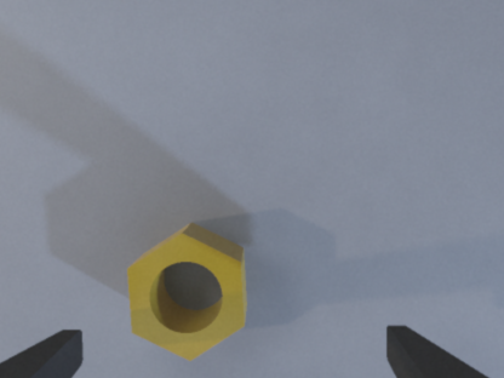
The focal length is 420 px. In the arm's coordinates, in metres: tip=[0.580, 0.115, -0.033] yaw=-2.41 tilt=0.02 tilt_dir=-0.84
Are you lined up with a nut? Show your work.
Nut: at (179, 320)
Spot straight below the gripper: (239, 310)
Offset right in the image ≈ -0.021 m
Offset up in the image ≈ 0.001 m
Image right, in the arm's axes = (cos(yaw), sin(yaw)) = (cos(-2.41), sin(-2.41)) = (-0.744, -0.668)
Image up, in the arm's axes = (-sin(yaw), cos(yaw)) = (0.668, -0.744)
Move = offset right × image right + offset up × image up = -0.021 × (-0.744, -0.668) + 0.001 × (0.668, -0.744) = (0.016, 0.013) m
Target = tip + move = (0.580, 0.115) + (0.016, 0.013) = (0.596, 0.128) m
Length of the move = √(0.016² + 0.013²) = 0.021 m
Lined up (within 0.02 m)? 0.021 ≥ 0.02, so no
